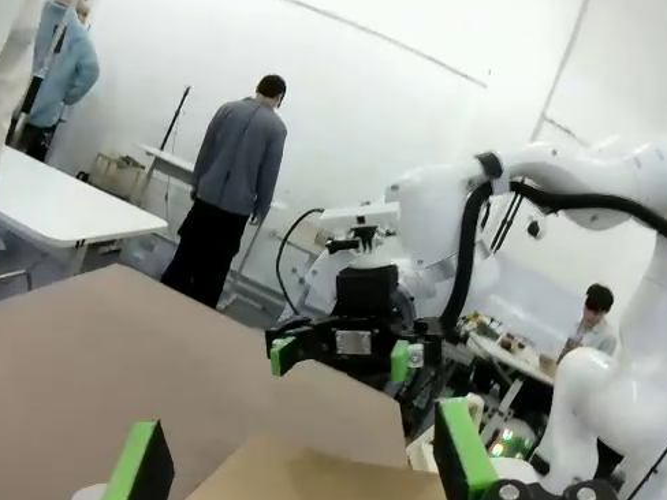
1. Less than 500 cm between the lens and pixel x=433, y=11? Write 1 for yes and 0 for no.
1
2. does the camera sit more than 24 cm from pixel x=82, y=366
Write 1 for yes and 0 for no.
1
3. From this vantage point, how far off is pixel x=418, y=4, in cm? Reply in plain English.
375.1 cm.
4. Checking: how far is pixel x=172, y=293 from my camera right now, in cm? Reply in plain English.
That's 87.7 cm.
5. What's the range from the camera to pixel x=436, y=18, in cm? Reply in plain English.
About 375.1 cm from the camera.
